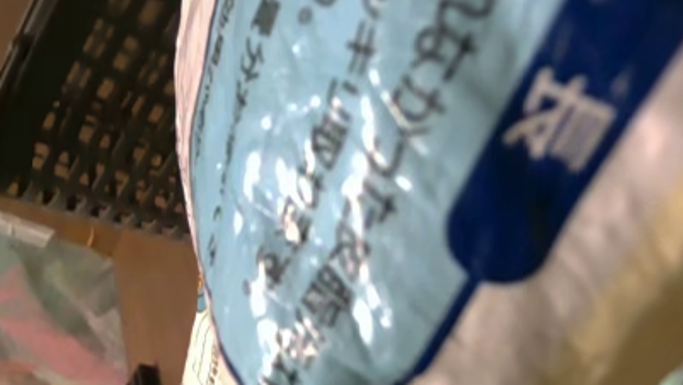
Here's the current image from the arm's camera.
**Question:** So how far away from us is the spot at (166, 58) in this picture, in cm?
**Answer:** Close to 42.8 centimetres.

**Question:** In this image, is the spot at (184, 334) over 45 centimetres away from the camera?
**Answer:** Yes

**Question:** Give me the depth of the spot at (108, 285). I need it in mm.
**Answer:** The spot at (108, 285) sits about 975 millimetres away.

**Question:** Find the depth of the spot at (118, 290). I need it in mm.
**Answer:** Estimated at 852 millimetres.

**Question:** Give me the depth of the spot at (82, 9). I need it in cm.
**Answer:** Around 38.0 centimetres.

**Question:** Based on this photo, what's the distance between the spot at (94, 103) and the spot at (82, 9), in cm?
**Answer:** It comes to 7.1 centimetres.

